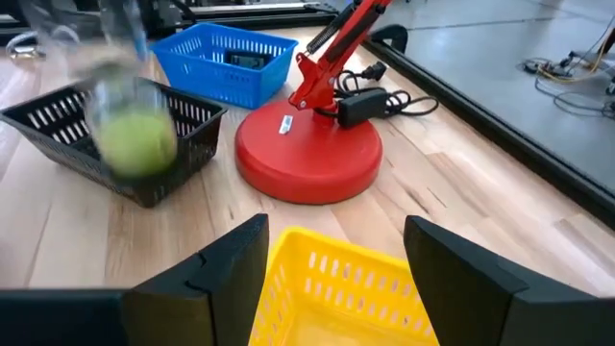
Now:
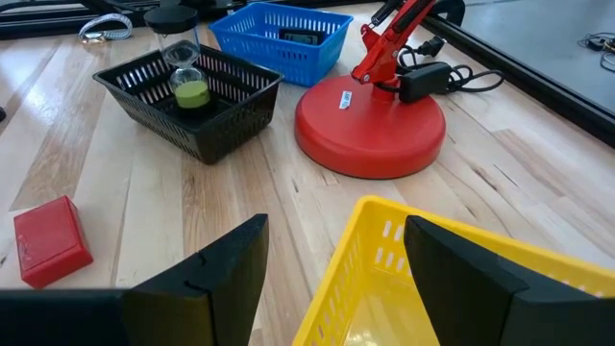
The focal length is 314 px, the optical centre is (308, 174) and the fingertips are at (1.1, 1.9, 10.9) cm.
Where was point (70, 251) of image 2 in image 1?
out of view
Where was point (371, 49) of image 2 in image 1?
[307, 76]
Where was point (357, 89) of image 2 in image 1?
[298, 114]
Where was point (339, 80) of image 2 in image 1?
[280, 105]
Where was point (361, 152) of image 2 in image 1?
[300, 177]
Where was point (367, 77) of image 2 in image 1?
[304, 103]
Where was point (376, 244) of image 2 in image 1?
[303, 275]
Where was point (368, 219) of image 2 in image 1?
[290, 251]
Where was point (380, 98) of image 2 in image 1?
[320, 123]
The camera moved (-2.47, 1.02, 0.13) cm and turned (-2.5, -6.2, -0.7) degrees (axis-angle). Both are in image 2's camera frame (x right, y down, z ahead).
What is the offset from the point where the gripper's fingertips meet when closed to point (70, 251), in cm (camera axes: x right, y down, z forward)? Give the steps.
Match in image 1: out of view, so can't triangulate
Estimated depth ≈ 20.5 cm
Right of the camera ≈ -15.7 cm
Down from the camera ≈ 5.0 cm
Offset = (right, down, depth) - fingertips = (-15.7, 5.0, 20.5) - (1.1, 1.9, 10.9) = (-16.8, 3.1, 9.6) cm
Is that point where the fingertips would close? no
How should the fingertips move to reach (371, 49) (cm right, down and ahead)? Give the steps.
Match in image 1: (307, 76)
Lens distortion: small
Corrected for the turn = (307, 76) rotated by (2.5, 6.2, 0.7) degrees = (343, 60)
Parallax in x = 343 - 371 = -28 px
Pixels from centre = 343 - 308 = 35 px
Depth = (focal length × move right - pixels from centre × move ahead) / parallax = (314 × (-2.47) - 35 × 0.13) / (-28) = (-775.58 - 4.55) / (-28) = -780.13 / (-28) = 27.9 cm
Right of the camera = (x - centre x) × depth / focal length = (371 - 308) × 27.9 / 314 = 5.6 cm
Down from the camera = (y - centre y) × depth / focal length = (49 - 174) × 27.9 / 314 = -11.1 cm
Offset = (right, down, depth) - fingertips = (5.6, -11.1, 27.9) - (1.1, 1.9, 10.9) = (4.5, -13.0, 17.0) cm
Is that point where the fingertips would close? no
